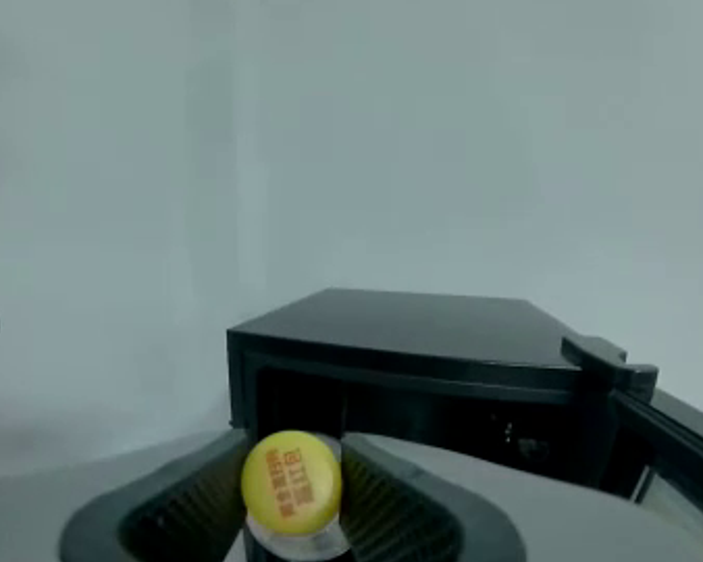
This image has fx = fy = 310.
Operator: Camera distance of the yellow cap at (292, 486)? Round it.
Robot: Its depth is about 4 inches.
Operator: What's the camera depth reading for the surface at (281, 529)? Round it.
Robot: It's roughly 3 inches from the lens.
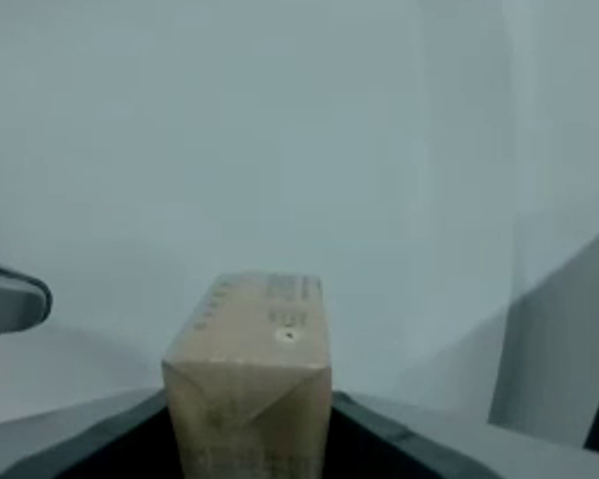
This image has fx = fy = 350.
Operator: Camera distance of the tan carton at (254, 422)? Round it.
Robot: Its depth is about 3 inches.
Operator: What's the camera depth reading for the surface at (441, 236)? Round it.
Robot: It's roughly 22 inches from the lens.
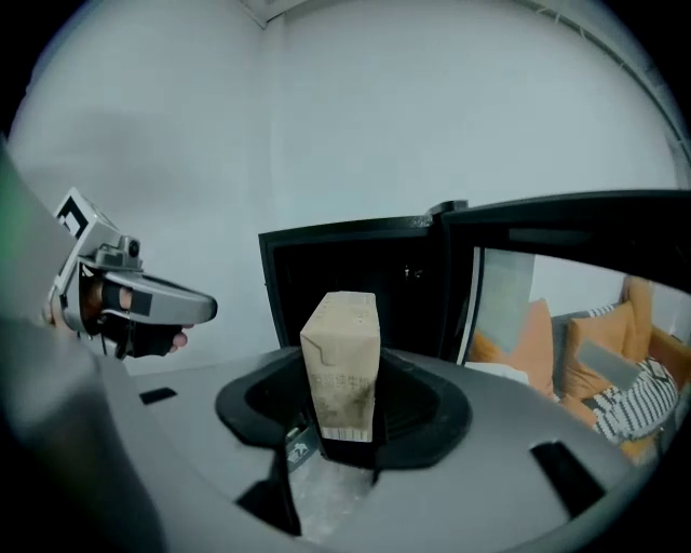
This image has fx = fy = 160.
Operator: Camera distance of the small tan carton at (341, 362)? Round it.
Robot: Its depth is about 3 inches.
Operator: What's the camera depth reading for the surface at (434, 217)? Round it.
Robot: It's roughly 8 inches from the lens.
